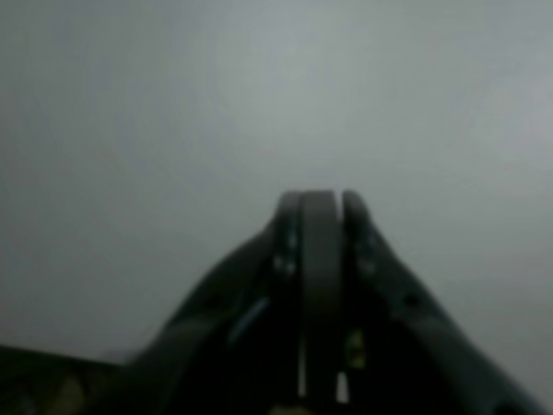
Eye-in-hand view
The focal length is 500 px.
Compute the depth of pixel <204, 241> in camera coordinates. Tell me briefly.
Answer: Roughly 162 millimetres from the viewpoint.
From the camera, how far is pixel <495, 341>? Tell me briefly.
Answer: Roughly 138 millimetres.
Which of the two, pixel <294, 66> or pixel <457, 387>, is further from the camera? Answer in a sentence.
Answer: That's pixel <294, 66>.
